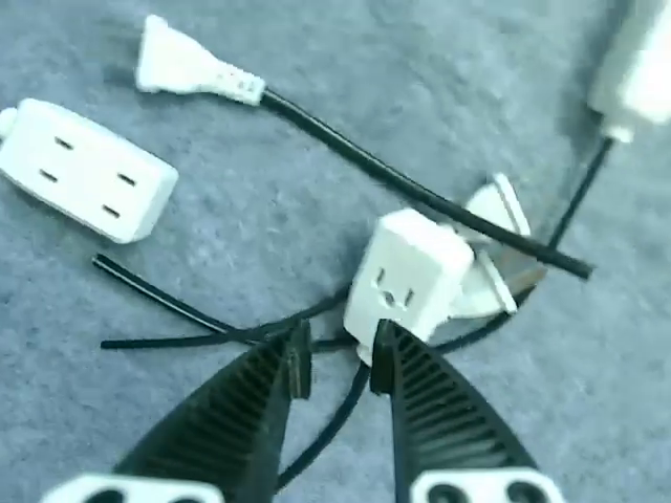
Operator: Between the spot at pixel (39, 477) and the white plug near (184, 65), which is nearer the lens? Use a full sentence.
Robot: When the white plug near (184, 65) and the spot at pixel (39, 477) are compared by distance to the camera, the closer is the white plug near (184, 65).
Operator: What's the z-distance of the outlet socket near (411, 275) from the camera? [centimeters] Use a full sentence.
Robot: From the lens, the outlet socket near (411, 275) is about 15.1 centimeters away.
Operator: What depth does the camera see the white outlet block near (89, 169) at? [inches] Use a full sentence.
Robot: From the lens, the white outlet block near (89, 169) is about 6.0 inches away.
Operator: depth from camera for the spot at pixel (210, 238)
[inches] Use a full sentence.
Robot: Along the camera's viewing axis, the spot at pixel (210, 238) is 7.0 inches out.
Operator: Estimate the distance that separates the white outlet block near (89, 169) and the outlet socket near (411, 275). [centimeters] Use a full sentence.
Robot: The vector from the white outlet block near (89, 169) to the outlet socket near (411, 275) has a length of 10.8 centimeters.
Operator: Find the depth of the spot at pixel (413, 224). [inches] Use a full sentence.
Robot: The depth of the spot at pixel (413, 224) is 6.1 inches.
